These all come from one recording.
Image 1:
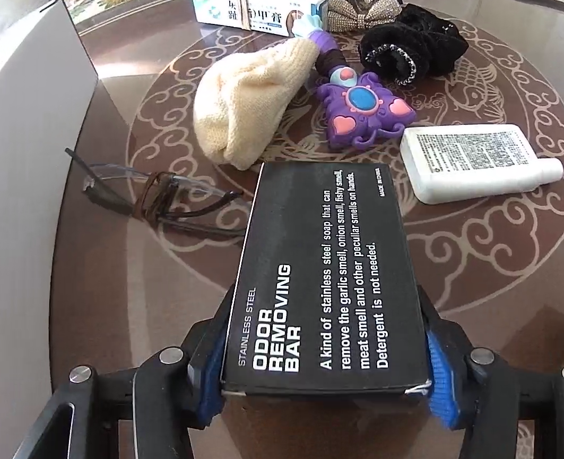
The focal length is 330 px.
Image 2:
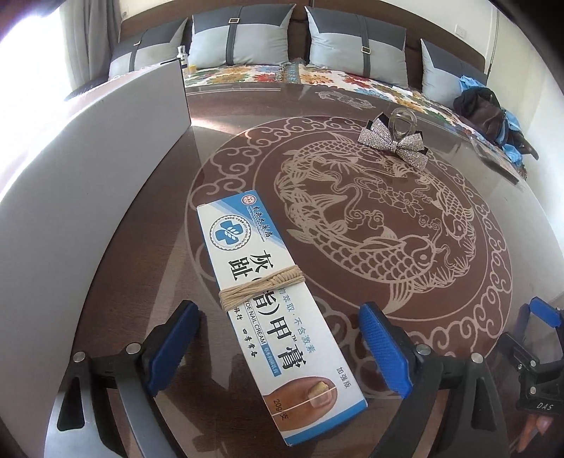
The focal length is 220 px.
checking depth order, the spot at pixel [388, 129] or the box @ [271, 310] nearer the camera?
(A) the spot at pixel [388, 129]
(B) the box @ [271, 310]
B
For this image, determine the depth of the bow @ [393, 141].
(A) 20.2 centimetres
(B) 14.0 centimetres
A
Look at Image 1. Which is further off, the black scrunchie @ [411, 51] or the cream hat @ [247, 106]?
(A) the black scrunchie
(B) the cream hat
A
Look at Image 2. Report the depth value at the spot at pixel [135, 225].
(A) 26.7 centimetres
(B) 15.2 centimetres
B
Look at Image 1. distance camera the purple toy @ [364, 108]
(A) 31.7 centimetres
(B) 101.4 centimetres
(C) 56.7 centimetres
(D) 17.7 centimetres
D
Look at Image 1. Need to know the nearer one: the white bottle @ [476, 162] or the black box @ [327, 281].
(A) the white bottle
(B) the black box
B
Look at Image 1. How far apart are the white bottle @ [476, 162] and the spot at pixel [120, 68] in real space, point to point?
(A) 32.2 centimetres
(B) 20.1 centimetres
A
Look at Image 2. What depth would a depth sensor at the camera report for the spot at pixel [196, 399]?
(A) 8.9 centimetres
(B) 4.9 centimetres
A
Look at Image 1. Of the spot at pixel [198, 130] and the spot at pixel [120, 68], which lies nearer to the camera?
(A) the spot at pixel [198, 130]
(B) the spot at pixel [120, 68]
A
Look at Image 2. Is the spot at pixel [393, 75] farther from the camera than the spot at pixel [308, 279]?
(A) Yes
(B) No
A
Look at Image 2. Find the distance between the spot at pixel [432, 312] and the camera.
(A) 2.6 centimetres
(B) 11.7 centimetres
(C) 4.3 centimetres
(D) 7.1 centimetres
B
